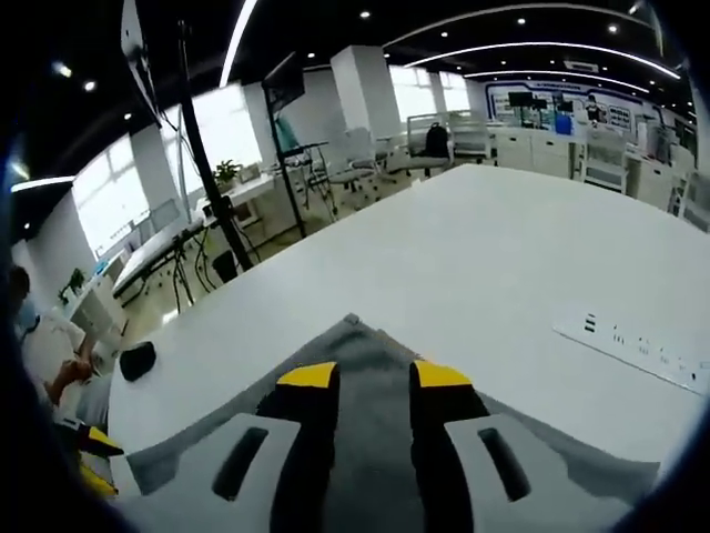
The z-distance from the camera to the spot at (550, 157) is 154 cm.
Along the camera's viewing axis, the towel at (371, 444) is 13 cm out.
The picture puts the spot at (381, 161) at a depth of 328 cm.
The estimated depth of the spot at (490, 74) from the camera is 442 cm.
The camera is separated from the spot at (436, 285) by 27 cm.
The depth at the spot at (215, 351) is 24 cm.
